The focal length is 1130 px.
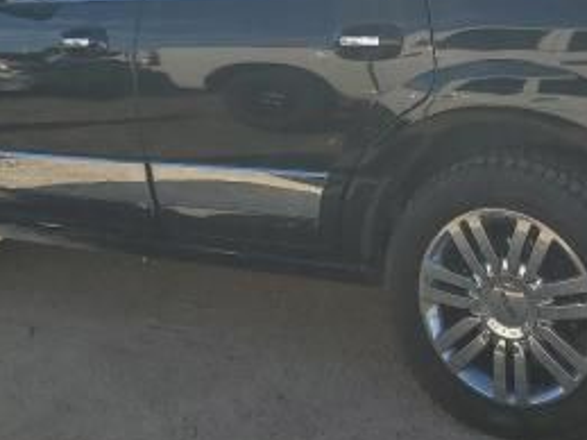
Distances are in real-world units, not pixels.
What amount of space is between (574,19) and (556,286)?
75 cm

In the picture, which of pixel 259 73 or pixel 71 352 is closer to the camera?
pixel 259 73

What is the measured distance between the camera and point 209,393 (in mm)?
3870

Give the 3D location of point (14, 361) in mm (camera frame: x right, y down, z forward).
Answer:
(-1008, 511, 4290)

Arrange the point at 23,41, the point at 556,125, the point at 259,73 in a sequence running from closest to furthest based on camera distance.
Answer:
the point at 556,125, the point at 259,73, the point at 23,41

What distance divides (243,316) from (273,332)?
0.22 m

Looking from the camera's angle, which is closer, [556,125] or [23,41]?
[556,125]

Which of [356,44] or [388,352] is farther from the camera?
[388,352]

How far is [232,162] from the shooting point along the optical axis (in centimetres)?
372

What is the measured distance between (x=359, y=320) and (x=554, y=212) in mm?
1481

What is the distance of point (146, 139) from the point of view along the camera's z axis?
155 inches

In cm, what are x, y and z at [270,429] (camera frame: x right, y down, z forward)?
(-7, 65, 358)

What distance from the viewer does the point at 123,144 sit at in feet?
13.2

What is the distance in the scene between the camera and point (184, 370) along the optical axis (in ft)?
13.3

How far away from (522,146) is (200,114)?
1136 millimetres

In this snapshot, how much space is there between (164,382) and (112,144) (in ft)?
2.78

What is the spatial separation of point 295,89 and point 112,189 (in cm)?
95

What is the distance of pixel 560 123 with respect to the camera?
2995 millimetres

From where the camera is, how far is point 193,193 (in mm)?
3873

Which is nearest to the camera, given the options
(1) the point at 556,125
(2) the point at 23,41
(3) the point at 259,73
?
(1) the point at 556,125

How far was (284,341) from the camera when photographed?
14.0 ft

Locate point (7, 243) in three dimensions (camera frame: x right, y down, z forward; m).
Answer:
(-1.42, 0.11, 5.86)

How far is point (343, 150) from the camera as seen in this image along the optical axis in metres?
3.45
